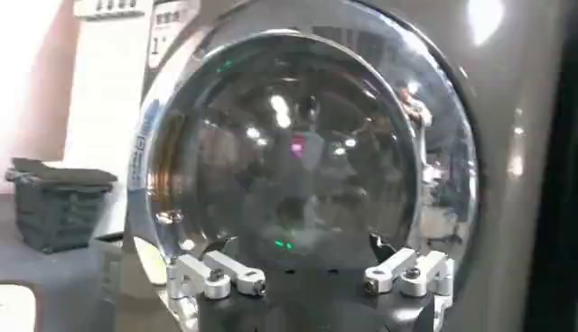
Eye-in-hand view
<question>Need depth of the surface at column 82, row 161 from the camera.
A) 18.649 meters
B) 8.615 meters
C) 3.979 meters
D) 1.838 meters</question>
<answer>D</answer>
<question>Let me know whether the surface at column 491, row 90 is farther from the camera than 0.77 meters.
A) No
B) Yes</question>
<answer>A</answer>
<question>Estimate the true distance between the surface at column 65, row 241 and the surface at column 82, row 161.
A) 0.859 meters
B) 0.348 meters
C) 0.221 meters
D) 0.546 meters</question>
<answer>D</answer>
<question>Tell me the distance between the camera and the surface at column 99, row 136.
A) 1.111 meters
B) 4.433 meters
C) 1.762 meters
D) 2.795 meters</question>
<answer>C</answer>
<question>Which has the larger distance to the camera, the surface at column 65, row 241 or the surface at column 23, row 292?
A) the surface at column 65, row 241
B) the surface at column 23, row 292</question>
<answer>A</answer>
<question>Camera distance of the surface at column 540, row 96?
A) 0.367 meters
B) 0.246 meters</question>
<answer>A</answer>
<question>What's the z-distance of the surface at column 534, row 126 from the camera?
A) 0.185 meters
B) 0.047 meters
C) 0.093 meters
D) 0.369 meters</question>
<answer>D</answer>
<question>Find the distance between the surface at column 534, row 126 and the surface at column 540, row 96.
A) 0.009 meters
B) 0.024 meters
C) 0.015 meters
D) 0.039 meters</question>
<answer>D</answer>
